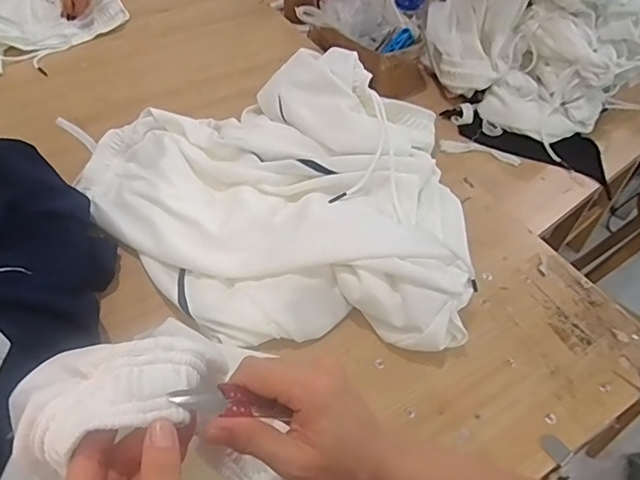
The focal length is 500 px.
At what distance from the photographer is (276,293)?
56.9cm

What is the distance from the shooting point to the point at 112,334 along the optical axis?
0.557 meters

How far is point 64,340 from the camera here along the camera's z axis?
1.596 feet

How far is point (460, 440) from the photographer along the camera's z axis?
533 millimetres

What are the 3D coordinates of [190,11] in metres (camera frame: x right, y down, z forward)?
(-0.263, -0.460, 0.977)

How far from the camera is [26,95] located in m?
0.782

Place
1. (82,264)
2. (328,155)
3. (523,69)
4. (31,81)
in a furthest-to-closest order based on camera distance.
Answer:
1. (523,69)
2. (31,81)
3. (328,155)
4. (82,264)

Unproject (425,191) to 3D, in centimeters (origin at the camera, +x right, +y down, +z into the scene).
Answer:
(13.8, -6.5, 68.3)

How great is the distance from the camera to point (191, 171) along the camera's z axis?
2.203ft

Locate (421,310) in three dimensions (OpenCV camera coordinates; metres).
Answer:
(0.110, 0.077, 0.564)

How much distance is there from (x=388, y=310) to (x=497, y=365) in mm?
143

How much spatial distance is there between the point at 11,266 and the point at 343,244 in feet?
1.194

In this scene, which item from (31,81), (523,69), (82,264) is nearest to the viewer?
(82,264)

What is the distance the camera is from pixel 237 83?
0.851 meters

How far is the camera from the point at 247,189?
0.667 m

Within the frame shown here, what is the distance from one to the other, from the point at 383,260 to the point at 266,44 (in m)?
0.552

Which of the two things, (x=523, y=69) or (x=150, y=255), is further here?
(x=523, y=69)

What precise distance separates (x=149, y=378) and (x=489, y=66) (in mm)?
814

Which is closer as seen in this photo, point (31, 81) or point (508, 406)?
point (508, 406)

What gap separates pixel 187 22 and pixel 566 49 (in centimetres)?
67.3

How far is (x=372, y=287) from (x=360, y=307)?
33 millimetres

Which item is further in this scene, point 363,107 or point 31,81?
point 31,81

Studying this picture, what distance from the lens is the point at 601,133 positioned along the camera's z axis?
0.924m
